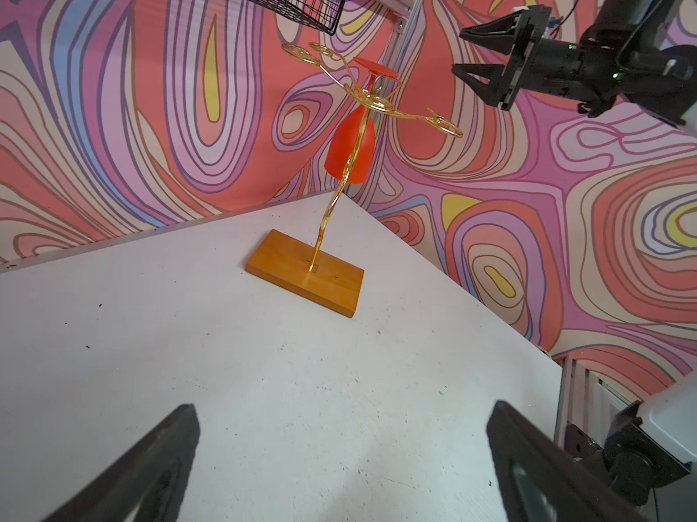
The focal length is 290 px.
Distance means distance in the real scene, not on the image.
The distance of the spot at pixel x=482, y=306 from the spot at pixel x=86, y=316 is about 76cm.
The distance of the spot at pixel x=175, y=140 from the spot at pixel x=219, y=386 is about 39cm.
The distance of the spot at pixel x=428, y=378 from the spot at pixel x=439, y=193 is about 46cm.
In camera coordinates, the spot at pixel x=122, y=474 has a depth of 6cm.
Ranking the spot at pixel x=175, y=140 and the spot at pixel x=86, y=316 by depth, the farther comes out as the spot at pixel x=175, y=140.
From where the picture was taken, the spot at pixel x=439, y=193 is about 78cm away.
The spot at pixel x=219, y=386 and the spot at pixel x=482, y=306 differ in depth, and the closer of them is the spot at pixel x=219, y=386.
The picture puts the spot at pixel x=428, y=378 at a depth of 51cm.
